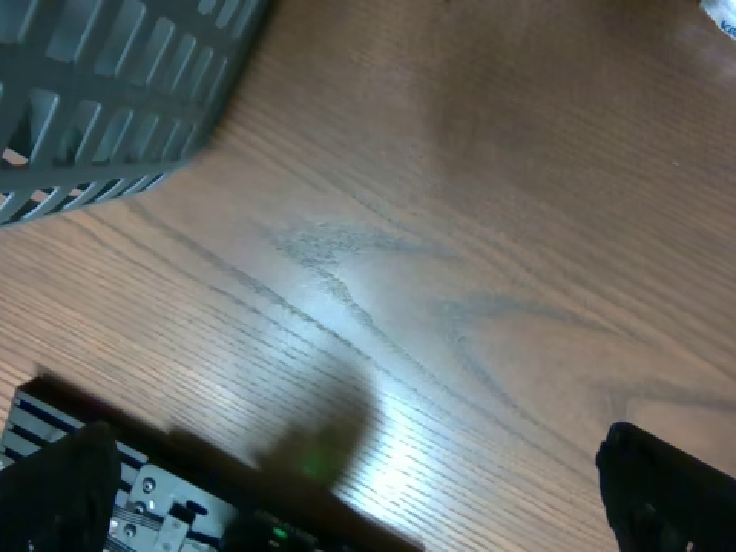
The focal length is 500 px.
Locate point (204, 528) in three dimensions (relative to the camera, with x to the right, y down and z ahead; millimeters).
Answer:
(-107, 165, 320)

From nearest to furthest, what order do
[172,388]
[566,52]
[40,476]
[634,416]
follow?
[40,476], [566,52], [634,416], [172,388]

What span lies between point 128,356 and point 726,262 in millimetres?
379

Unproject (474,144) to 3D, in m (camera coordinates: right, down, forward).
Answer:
(0.062, -0.076, 0.291)

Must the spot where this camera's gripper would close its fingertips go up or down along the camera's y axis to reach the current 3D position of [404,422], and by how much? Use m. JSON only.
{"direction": "down", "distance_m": 0.061}

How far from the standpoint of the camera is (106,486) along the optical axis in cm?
9.2

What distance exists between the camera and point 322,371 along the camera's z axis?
1.065ft

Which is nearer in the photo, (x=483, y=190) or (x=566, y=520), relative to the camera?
(x=483, y=190)

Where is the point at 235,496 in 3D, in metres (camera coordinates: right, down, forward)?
(-0.089, 0.148, 0.330)

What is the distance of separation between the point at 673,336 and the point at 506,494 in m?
0.143

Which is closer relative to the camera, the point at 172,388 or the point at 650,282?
the point at 650,282

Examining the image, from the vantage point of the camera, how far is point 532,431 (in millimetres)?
318

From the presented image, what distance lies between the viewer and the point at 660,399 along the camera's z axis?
30.6cm

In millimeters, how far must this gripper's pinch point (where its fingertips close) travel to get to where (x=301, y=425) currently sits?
251

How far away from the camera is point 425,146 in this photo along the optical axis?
0.963ft

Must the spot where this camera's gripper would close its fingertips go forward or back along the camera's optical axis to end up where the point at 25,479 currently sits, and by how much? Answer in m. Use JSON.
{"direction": "back", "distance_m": 0.024}

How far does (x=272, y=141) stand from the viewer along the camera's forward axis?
30.2cm

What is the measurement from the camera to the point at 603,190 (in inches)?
11.35

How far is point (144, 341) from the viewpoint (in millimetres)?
334

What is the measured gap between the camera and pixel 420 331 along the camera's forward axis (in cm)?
31.3

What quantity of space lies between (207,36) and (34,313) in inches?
9.38

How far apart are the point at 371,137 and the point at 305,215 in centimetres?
6.2

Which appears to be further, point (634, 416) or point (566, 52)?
point (634, 416)

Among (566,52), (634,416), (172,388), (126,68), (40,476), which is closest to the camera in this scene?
(40,476)

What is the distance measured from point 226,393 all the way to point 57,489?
0.265 metres

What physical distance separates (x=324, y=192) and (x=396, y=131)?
5.6 cm

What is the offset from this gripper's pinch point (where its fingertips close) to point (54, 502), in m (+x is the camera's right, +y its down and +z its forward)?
(-0.046, 0.002, -0.018)
